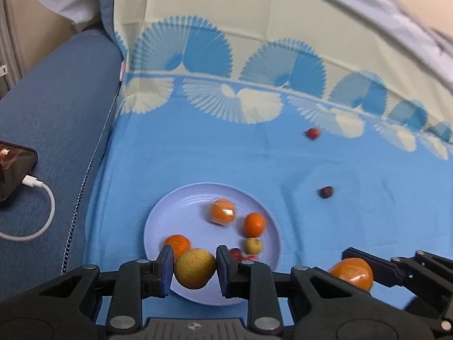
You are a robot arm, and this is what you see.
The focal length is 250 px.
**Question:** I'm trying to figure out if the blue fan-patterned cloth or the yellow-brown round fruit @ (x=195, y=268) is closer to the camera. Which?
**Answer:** The yellow-brown round fruit

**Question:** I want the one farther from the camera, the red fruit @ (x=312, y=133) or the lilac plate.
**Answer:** The red fruit

